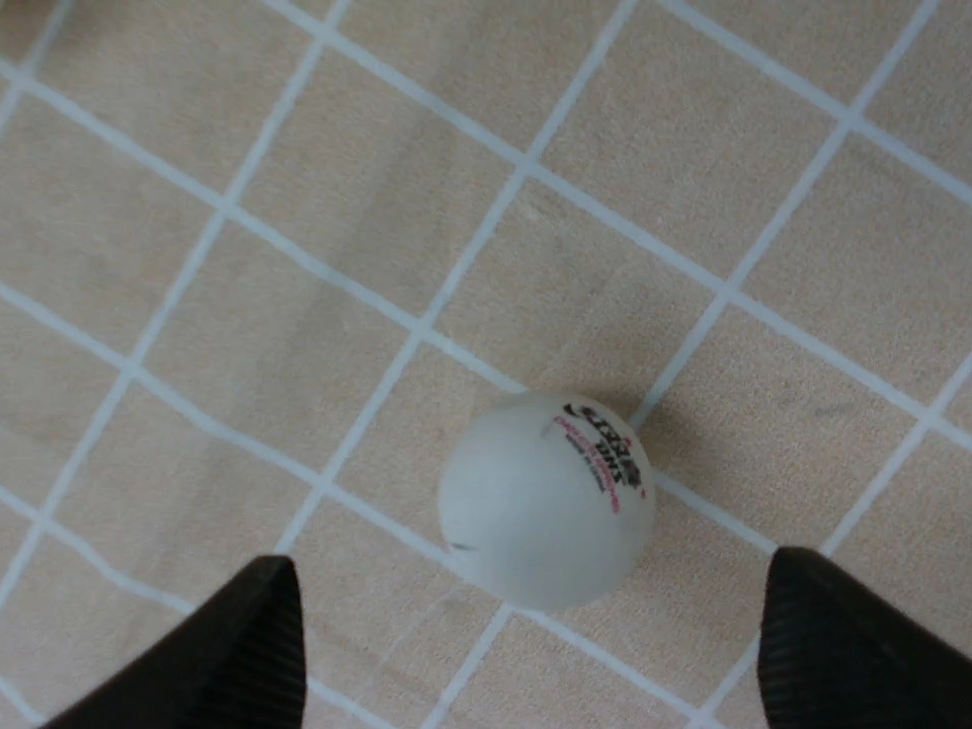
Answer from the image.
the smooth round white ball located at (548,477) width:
3.7 cm
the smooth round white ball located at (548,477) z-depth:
15.4 cm
